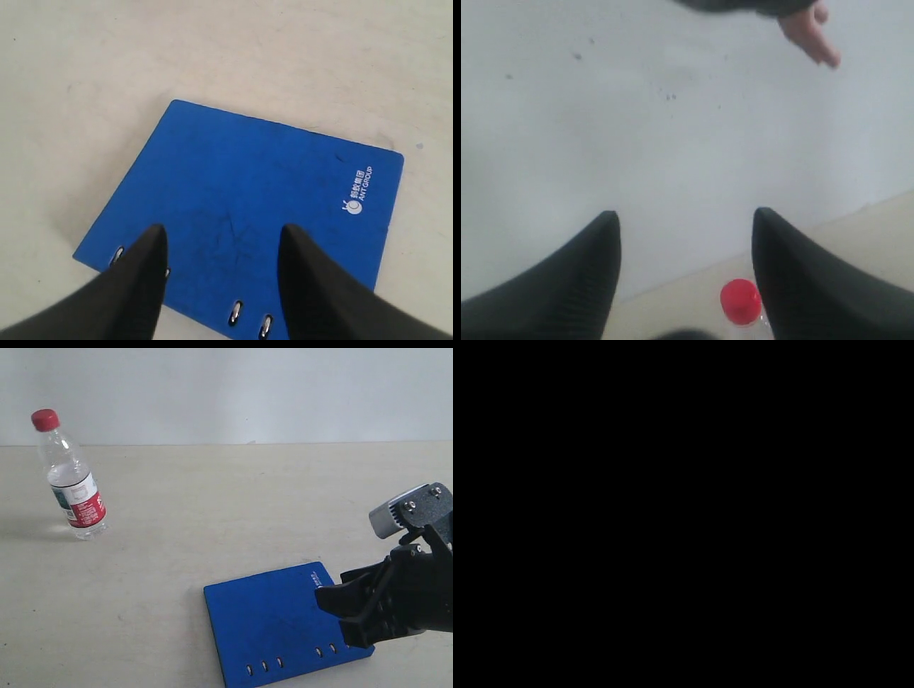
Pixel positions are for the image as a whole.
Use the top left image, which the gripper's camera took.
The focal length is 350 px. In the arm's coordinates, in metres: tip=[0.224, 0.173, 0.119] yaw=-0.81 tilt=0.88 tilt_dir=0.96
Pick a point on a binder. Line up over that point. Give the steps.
Binder: at (248, 178)
Going straight down, the gripper lands at: (262, 291)
Error right in the picture ≈ -0.007 m
Error up in the picture ≈ 0.078 m
Picture right, in the arm's axes = (cos(yaw), sin(yaw)) = (cos(-0.81), sin(-0.81)) = (0.689, -0.724)
Picture up, in the arm's axes = (-sin(yaw), cos(yaw)) = (0.724, 0.689)
Move = error right × picture right + error up × picture up = -0.007 × (0.689, -0.724) + 0.078 × (0.724, 0.689) = (0.052, 0.059) m
Target = tip + move = (0.224, 0.173) + (0.052, 0.059) = (0.276, 0.232) m
Distance to move = √(0.052² + 0.059²) = 0.079 m
Already lined up (within 0.02 m)? 0.079 ≥ 0.02, so no
